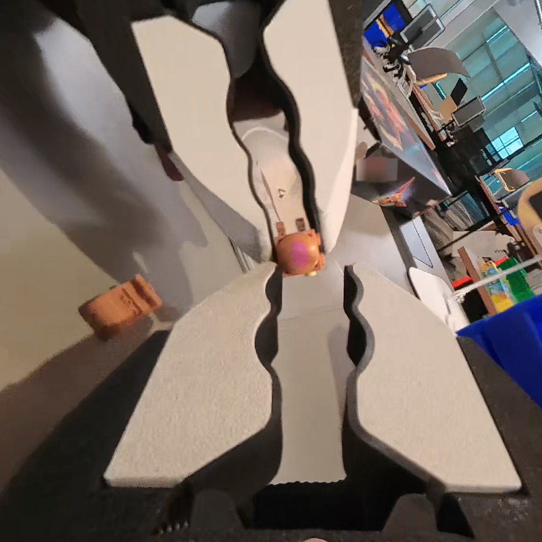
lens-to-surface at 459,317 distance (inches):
21.9
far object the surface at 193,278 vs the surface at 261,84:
surface at 193,278
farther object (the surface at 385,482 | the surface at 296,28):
surface at 296,28
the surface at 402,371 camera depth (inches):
3.2
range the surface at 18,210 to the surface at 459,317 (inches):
21.8
